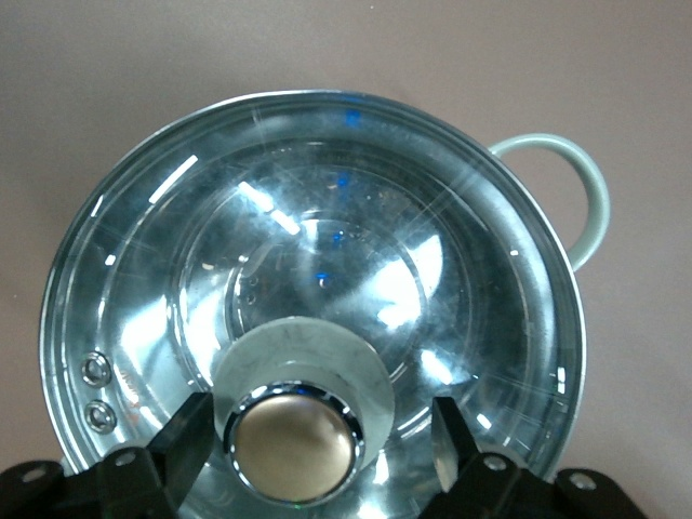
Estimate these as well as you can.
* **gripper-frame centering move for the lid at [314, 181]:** Left by 8mm, up by 101mm.
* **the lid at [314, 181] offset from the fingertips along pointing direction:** 66mm.
